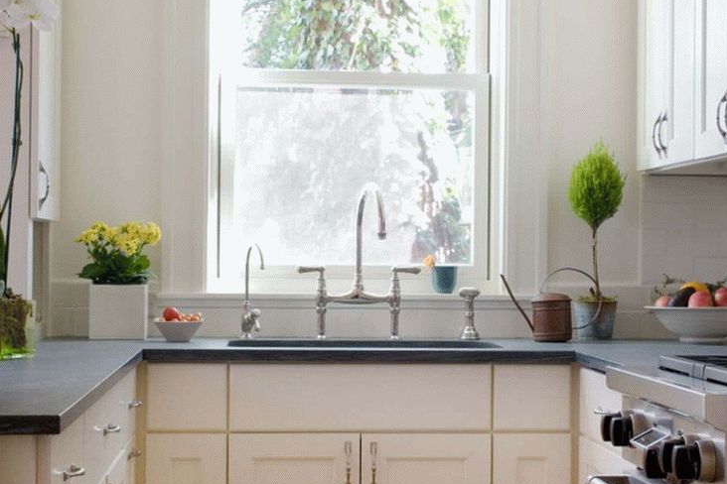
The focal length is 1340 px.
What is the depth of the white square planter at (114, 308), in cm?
364.6
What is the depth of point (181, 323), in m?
3.57
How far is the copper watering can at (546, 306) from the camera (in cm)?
366.8
